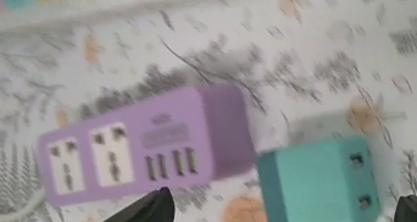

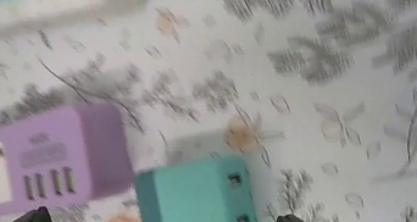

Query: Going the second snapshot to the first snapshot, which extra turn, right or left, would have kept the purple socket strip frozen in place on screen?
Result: right
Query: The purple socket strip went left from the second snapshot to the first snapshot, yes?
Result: no
